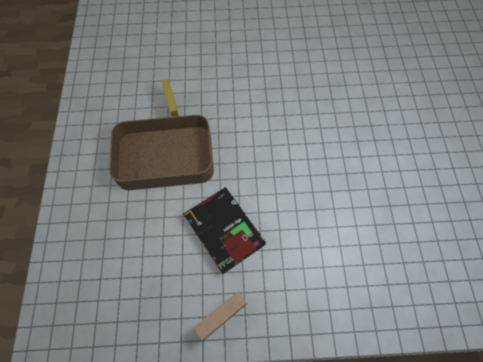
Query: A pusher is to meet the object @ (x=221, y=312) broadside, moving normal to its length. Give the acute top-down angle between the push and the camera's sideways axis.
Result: 53°.
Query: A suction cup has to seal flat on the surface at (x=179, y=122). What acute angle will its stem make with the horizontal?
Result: 0°.
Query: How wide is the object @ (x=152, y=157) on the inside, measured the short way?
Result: 5.2 in.
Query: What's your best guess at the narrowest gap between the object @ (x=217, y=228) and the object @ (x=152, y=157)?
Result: 1.6 in.
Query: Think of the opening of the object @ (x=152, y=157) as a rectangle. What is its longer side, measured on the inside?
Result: 7.7 in.
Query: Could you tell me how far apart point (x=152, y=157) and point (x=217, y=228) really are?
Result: 8.6 in.
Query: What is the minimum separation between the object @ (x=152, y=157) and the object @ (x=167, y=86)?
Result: 0.2 in.
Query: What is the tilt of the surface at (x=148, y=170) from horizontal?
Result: 0°.
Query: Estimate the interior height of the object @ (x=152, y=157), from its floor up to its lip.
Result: 1.8 in.
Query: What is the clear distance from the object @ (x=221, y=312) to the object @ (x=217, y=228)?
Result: 1.7 in.
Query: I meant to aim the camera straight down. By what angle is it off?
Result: 23°.
